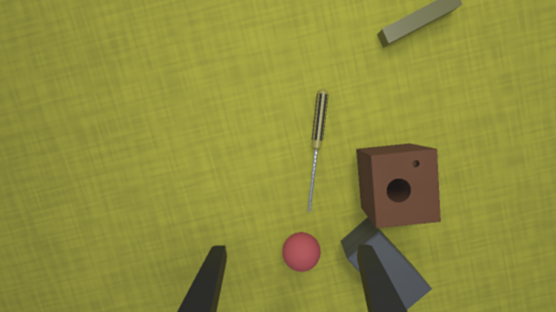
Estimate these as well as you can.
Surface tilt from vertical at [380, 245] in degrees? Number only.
90
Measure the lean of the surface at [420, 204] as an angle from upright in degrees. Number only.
90
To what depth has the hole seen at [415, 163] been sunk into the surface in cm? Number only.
0.7
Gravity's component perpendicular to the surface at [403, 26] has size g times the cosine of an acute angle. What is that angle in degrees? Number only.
0
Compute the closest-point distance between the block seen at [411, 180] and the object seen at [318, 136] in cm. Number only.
3.6
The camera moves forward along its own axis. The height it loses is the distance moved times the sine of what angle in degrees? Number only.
83
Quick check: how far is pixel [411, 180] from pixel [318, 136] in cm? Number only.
10.2
